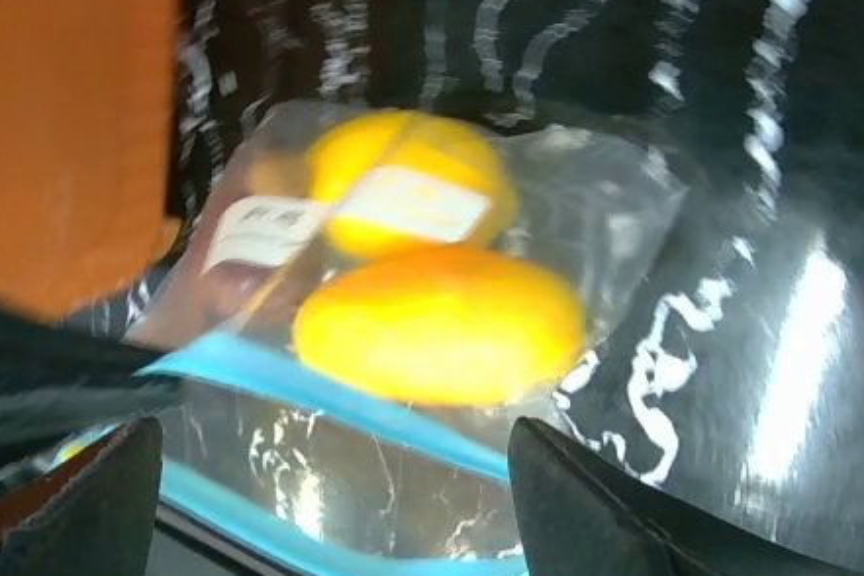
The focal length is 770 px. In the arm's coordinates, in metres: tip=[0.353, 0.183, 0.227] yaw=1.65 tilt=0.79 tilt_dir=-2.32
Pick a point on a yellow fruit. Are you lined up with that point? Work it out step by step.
Yellow fruit: at (441, 326)
Where the gripper would land, going straight down: (631, 241)
Error right in the picture ≈ -0.026 m
Error up in the picture ≈ -0.009 m
Picture right, in the arm's axes = (cos(yaw), sin(yaw)) = (cos(1.65), sin(1.65)) = (-0.079, 0.997)
Picture up, in the arm's axes = (-sin(yaw), cos(yaw)) = (-0.997, -0.079)
Move = error right × picture right + error up × picture up = -0.026 × (-0.079, 0.997) + (-0.009) × (-0.997, -0.079) = (0.011, -0.025) m
Target = tip + move = (0.353, 0.183) + (0.011, -0.025) = (0.364, 0.158) m
Length of the move = √(0.011² + (-0.025)²) = 0.027 m
Lined up (within 0.02 m)? 0.027 ≥ 0.02, so no
